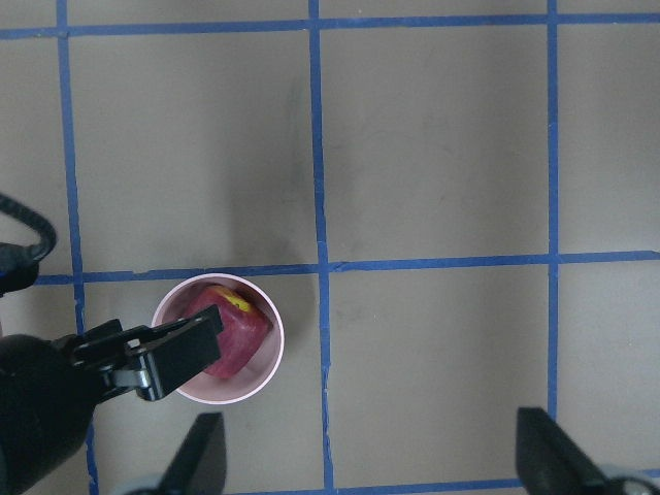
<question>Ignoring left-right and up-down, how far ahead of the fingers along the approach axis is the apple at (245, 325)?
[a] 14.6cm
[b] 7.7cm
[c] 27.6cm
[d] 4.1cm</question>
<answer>[c] 27.6cm</answer>
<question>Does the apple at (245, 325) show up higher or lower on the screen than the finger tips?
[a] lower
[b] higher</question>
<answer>[b] higher</answer>
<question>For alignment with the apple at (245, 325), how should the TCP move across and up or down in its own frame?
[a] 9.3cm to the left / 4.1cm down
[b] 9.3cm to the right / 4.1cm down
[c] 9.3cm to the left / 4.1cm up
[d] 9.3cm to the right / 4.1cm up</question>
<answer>[a] 9.3cm to the left / 4.1cm down</answer>
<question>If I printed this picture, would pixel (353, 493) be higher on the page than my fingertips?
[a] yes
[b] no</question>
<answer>[b] no</answer>
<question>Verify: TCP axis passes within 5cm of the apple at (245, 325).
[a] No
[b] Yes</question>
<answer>[a] No</answer>
